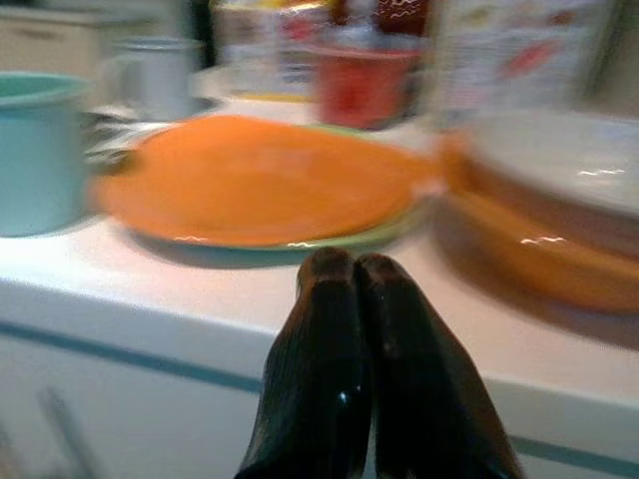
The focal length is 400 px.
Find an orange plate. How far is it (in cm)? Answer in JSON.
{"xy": [260, 181], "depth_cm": 30.8}
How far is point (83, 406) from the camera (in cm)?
28.7
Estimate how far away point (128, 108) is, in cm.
45.3
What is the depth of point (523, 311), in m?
0.200
